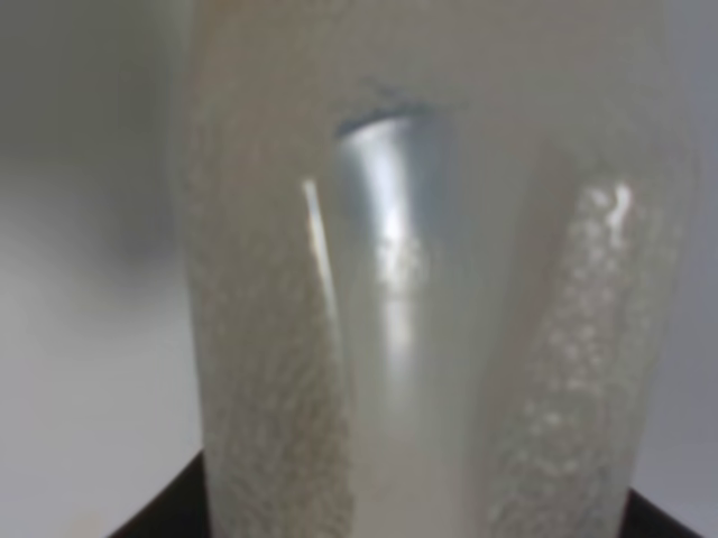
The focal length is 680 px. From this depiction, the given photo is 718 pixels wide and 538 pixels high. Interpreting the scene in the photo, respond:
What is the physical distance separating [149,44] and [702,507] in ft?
1.06

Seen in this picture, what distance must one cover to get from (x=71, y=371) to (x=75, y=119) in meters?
0.09

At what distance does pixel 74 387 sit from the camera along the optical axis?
251 mm

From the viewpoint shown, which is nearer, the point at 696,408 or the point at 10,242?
the point at 10,242

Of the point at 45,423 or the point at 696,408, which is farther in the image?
the point at 696,408

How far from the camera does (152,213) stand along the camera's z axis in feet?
0.89

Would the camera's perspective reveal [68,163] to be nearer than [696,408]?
Yes

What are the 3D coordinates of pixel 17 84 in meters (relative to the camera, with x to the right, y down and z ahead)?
(-0.118, -0.063, 0.236)

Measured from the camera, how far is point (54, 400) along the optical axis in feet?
0.81

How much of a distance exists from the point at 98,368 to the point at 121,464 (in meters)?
0.04

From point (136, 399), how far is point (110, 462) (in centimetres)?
2.4

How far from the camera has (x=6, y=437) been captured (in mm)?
236

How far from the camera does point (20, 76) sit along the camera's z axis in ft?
0.78

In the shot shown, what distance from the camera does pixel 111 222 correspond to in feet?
0.85

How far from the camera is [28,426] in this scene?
0.24 meters

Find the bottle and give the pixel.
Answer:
(415, 293)

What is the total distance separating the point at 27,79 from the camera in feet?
0.79

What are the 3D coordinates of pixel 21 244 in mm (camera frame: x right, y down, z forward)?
(-117, -8, 238)
